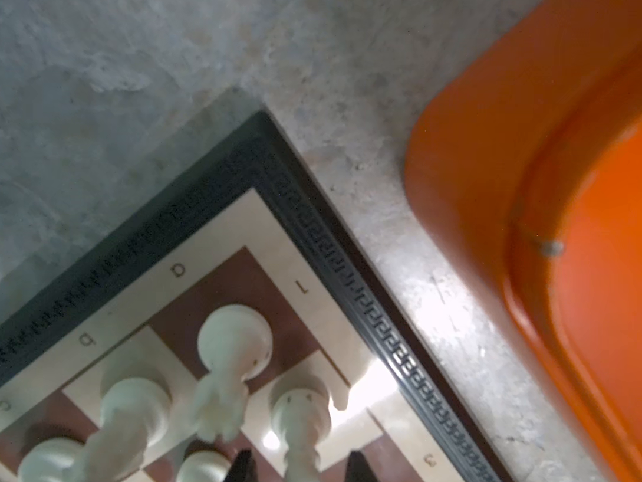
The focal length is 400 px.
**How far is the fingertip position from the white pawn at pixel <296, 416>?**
0.5 inches

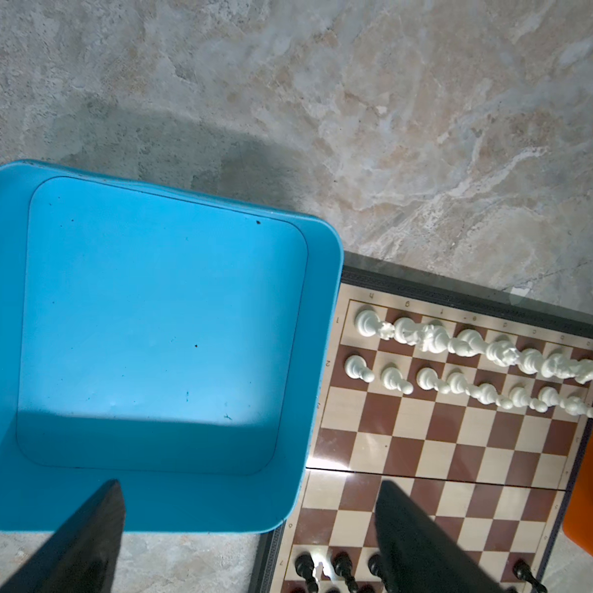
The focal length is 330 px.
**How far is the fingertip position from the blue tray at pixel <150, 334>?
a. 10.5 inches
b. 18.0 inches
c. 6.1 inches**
c

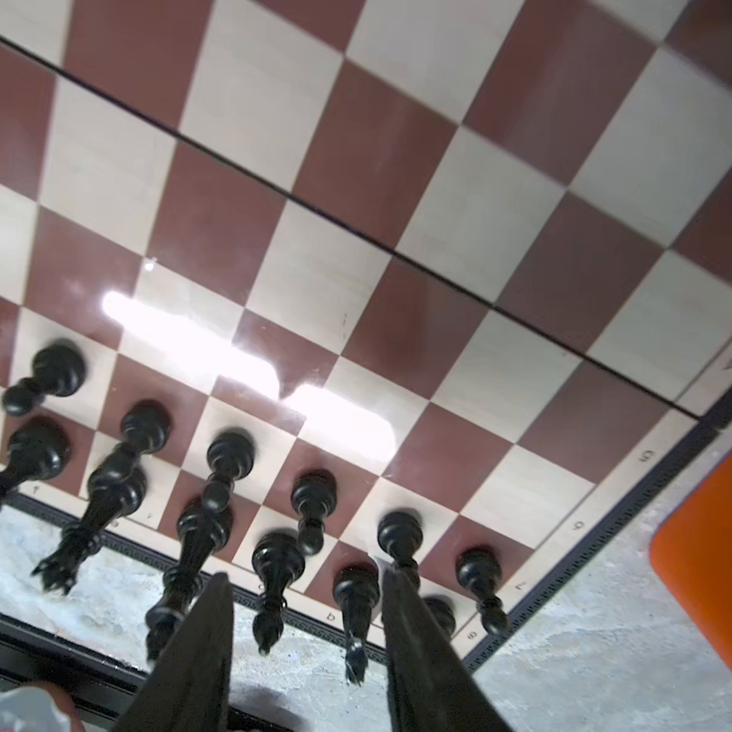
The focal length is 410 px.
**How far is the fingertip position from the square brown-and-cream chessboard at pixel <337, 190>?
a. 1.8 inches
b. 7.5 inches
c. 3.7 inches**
c

